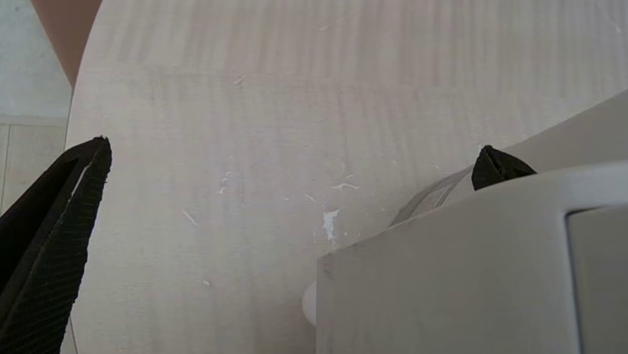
measured depth of the surface at (x=24, y=242) (cm)	8.4
the surface at (x=148, y=333) camera range (cm)	19.8
depth reading for the surface at (x=40, y=99) (cm)	98.2
distance camera to the surface at (x=483, y=107) (cm)	27.3
camera depth of the surface at (x=433, y=37) (cm)	27.6
the surface at (x=148, y=333) ↔ the surface at (x=40, y=99) distance (cm)	95.8
